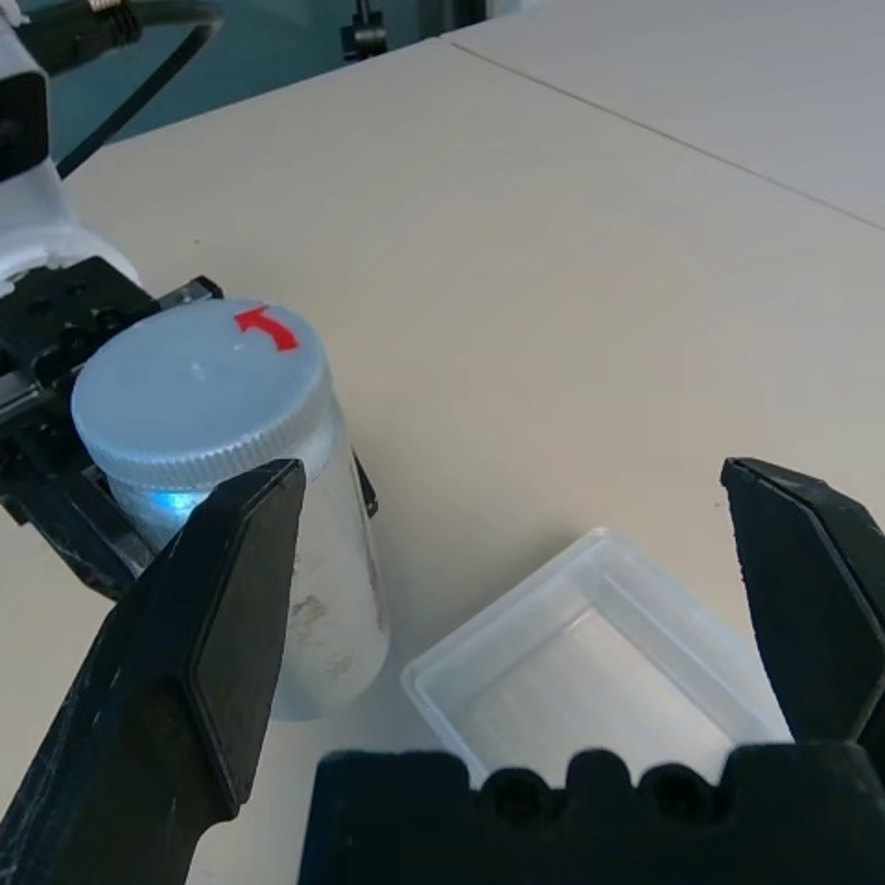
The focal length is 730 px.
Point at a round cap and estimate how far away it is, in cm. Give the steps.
Position in the image: (214, 388)
Edges: (81, 436), (322, 349)
Size in pixels = √((322 − 81)² + (436 − 349)²) = 256 px
Real size ≈ 4.8 cm
Depth = focal length × real size / size in pixels = 730 × 4.8 / 256 = 13.7 cm
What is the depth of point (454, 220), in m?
0.559
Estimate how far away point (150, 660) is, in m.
0.078
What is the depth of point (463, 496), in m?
0.371
